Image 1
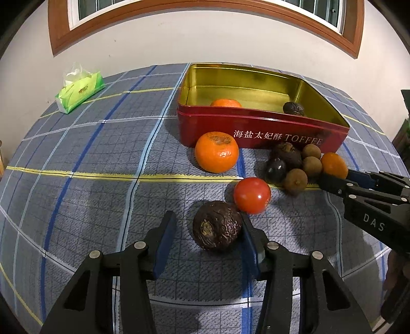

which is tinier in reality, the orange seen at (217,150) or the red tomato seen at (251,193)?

the red tomato

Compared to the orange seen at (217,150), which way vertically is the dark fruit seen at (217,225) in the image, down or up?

down

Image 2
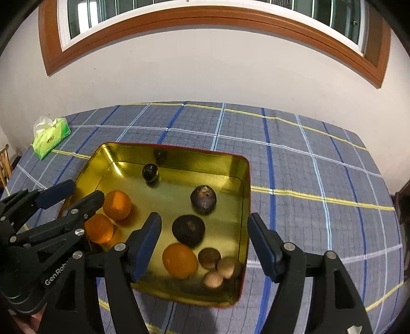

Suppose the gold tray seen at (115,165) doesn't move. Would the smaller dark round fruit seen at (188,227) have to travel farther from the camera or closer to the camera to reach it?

farther

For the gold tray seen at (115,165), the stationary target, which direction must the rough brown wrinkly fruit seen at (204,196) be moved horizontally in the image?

left

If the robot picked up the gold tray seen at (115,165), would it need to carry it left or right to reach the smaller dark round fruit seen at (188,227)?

right

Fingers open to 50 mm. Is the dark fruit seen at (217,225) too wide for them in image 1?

no

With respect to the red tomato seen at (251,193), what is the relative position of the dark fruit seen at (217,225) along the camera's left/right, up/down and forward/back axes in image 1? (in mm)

27 mm to the left, 19 mm down, 16 mm back

